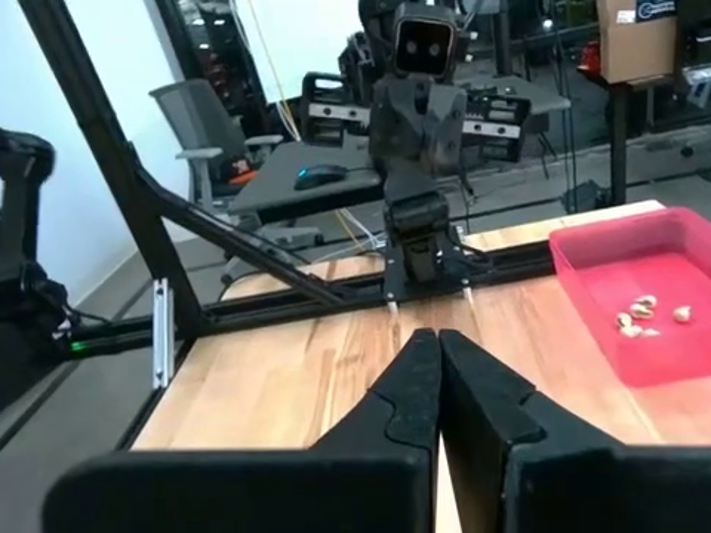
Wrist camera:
Operator: Give me the depth of the spot at (496, 313). Tell me briefly.
Robot: It's about 61.2 centimeters away.
Operator: From the camera, how far is the spot at (228, 33)? Tell me briefly.
Robot: I'd estimate 335.9 centimeters.
Operator: Can you tell how far the spot at (563, 163) is from the camera? Tell me briefly.
Robot: About 336.3 centimeters.
Operator: farther from camera: the spot at (408, 96) or the spot at (600, 55)? Tell me briefly.
Robot: the spot at (600, 55)
Operator: How far is the spot at (522, 424) from me, looking through this camera? Tell me briefly.
Robot: It's 6.2 centimeters away.
